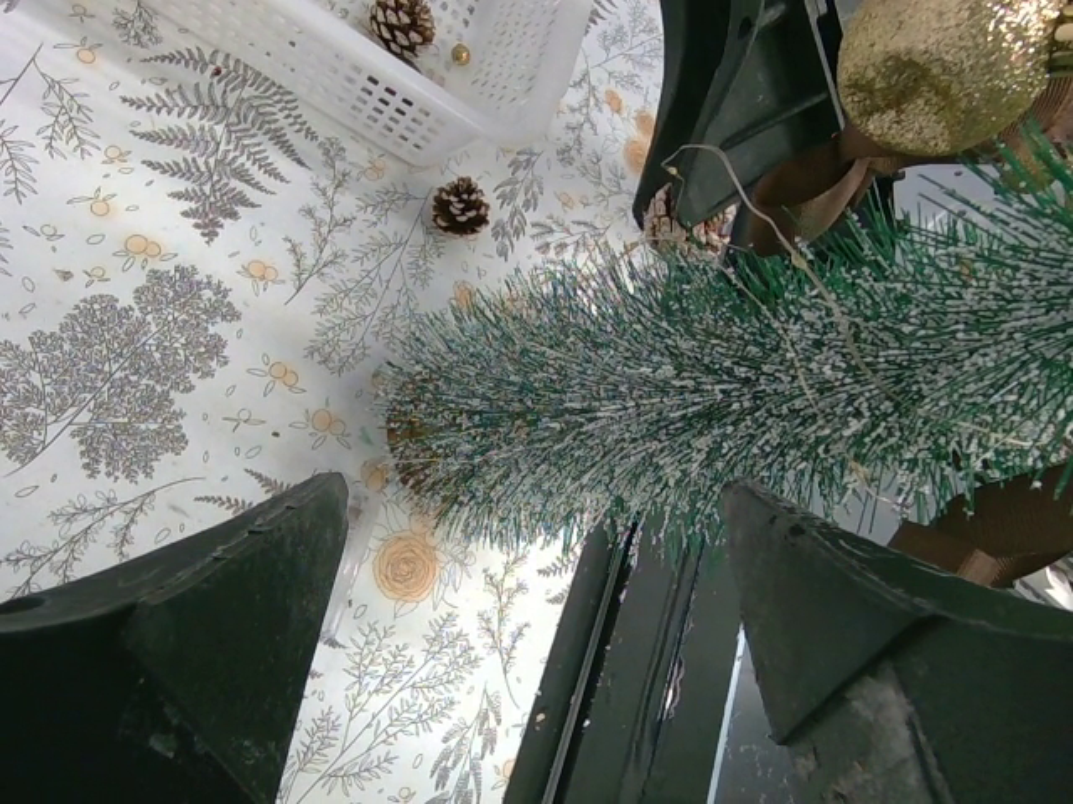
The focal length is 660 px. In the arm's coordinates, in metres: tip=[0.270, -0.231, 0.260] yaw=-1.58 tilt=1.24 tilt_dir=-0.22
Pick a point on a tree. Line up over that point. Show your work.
Tree: pixel (704, 386)
Spot straight below the gripper: (289, 562)
Error right in the image: about 0.058 m
Error up in the image: about 0.038 m
Image right, in the arm's axes = (cos(yaw), sin(yaw)) = (cos(-1.58), sin(-1.58)) = (-0.009, -1.000)
Image up, in the arm's axes = (-sin(yaw), cos(yaw)) = (1.000, -0.009)
Move = error right * image right + error up * image up = 0.058 * (-0.009, -1.000) + 0.038 * (1.000, -0.009) = (0.037, -0.058) m
Target = tip + move = (0.270, -0.231) + (0.037, -0.058) = (0.307, -0.289) m
Distance to move = sqrt(0.037^2 + (-0.058)^2) = 0.069 m
Lined up already (within 0.02 m)? 0.069 >= 0.02, so no
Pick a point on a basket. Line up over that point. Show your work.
Basket: pixel (388, 86)
Spot straight below the gripper: (289, 562)
Error right in the image: about 0.002 m
Error up in the image: about 0.250 m
Image right, in the arm's axes = (cos(yaw), sin(yaw)) = (cos(-1.58), sin(-1.58)) = (-0.009, -1.000)
Image up, in the arm's axes = (-sin(yaw), cos(yaw)) = (1.000, -0.009)
Move = error right * image right + error up * image up = 0.002 * (-0.009, -1.000) + 0.250 * (1.000, -0.009) = (0.250, -0.004) m
Target = tip + move = (0.270, -0.231) + (0.250, -0.004) = (0.520, -0.235) m
Distance to move = sqrt(0.250^2 + (-0.004)^2) = 0.250 m
Lined up already (within 0.02 m)? 0.250 >= 0.02, so no
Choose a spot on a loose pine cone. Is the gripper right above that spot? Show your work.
Loose pine cone: pixel (461, 205)
Spot straight below the gripper: (289, 562)
Error right in the image: about 0.071 m
Error up in the image: about 0.228 m
Image right, in the arm's axes = (cos(yaw), sin(yaw)) = (cos(-1.58), sin(-1.58)) = (-0.009, -1.000)
Image up, in the arm's axes = (-sin(yaw), cos(yaw)) = (1.000, -0.009)
Move = error right * image right + error up * image up = 0.071 * (-0.009, -1.000) + 0.228 * (1.000, -0.009) = (0.227, -0.073) m
Target = tip + move = (0.270, -0.231) + (0.227, -0.073) = (0.497, -0.304) m
Distance to move = sqrt(0.227^2 + (-0.073)^2) = 0.238 m
Lined up (within 0.02 m)? 0.238 >= 0.02, so no
